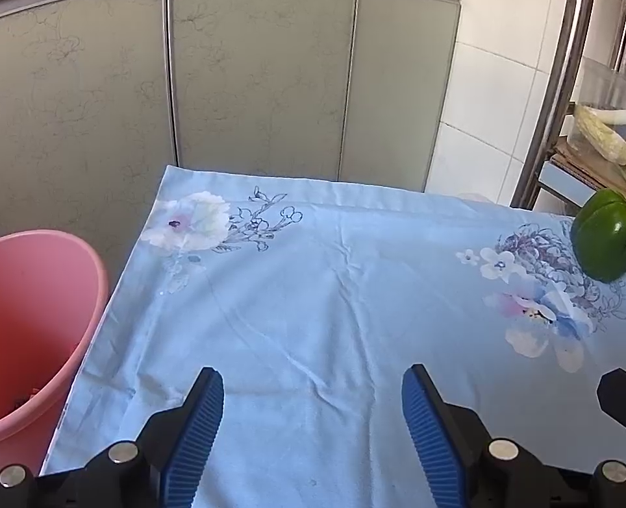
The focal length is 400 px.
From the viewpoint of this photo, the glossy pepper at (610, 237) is 302mm away.
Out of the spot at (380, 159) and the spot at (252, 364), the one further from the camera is the spot at (380, 159).
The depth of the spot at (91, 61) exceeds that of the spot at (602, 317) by 204mm.
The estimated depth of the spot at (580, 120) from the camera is 488mm.
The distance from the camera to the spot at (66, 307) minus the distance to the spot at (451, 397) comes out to 109mm.
